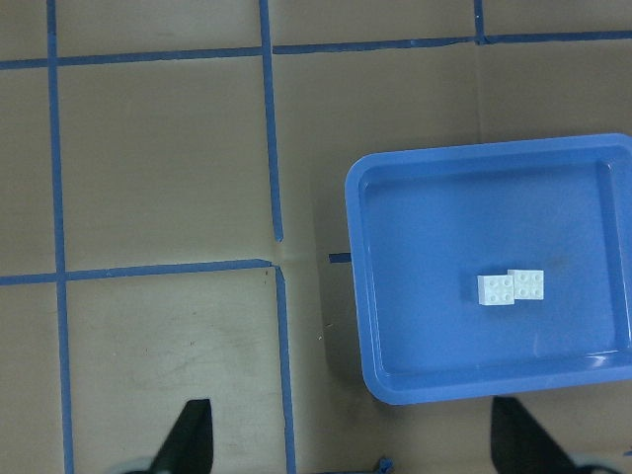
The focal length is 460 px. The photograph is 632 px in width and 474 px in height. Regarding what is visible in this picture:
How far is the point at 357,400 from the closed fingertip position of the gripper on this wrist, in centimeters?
36.8

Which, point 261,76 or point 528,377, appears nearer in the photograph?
point 528,377

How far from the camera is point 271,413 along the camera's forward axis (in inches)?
19.81

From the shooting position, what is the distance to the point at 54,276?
50.3cm

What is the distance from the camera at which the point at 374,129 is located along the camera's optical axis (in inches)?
20.41

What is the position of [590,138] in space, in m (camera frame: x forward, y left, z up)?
(0.494, -0.294, 0.108)

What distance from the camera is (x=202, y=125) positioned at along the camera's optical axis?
0.514 m

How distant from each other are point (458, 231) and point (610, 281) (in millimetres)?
183

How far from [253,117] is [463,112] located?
23.9 centimetres

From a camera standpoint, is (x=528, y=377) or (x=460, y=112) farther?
(x=460, y=112)

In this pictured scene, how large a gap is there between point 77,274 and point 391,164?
0.363m

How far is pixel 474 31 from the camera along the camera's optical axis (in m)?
0.527

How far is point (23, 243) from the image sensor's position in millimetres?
504

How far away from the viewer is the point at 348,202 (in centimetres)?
48.2

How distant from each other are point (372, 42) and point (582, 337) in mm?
409

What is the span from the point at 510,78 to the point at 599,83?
10.5 cm

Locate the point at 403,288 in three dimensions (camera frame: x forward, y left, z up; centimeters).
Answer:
(51.1, -9.5, -5.6)

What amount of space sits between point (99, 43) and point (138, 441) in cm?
44.4

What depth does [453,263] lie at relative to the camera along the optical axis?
20.22 inches

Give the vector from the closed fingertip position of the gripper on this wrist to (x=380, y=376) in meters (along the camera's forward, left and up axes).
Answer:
(0.326, -0.054, -0.089)

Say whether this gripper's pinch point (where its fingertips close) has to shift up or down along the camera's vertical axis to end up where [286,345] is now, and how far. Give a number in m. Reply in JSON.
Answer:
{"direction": "down", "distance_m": 0.060}

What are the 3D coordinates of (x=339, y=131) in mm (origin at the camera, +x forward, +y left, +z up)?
(517, -23, 121)

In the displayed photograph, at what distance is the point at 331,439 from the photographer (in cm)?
50.4

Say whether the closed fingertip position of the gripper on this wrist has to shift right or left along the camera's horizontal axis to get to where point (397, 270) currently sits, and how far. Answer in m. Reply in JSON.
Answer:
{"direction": "right", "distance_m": 0.076}
